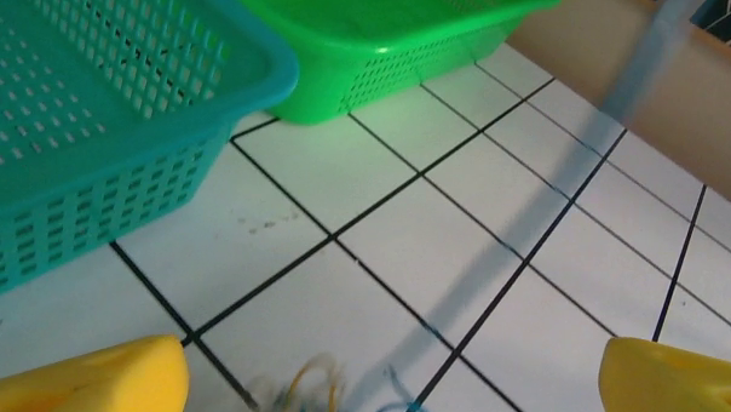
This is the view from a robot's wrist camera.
Expressed in the hand's own frame, the displacement to the teal basket at pixel (133, 63) is 15.1 centimetres left, 1.3 centimetres up and 21.4 centimetres forward.
